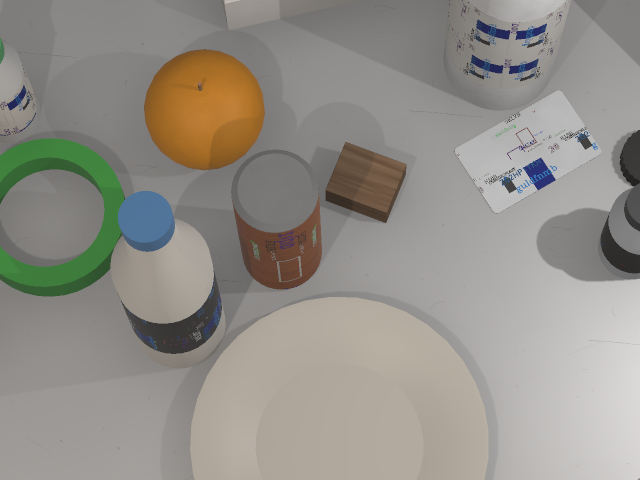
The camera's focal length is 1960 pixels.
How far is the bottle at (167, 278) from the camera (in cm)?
114.8
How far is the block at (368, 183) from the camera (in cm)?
132.6
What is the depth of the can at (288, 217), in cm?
120.4
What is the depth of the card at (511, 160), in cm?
136.6
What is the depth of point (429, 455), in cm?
126.3
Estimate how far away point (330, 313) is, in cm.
128.1
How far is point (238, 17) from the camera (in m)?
1.342
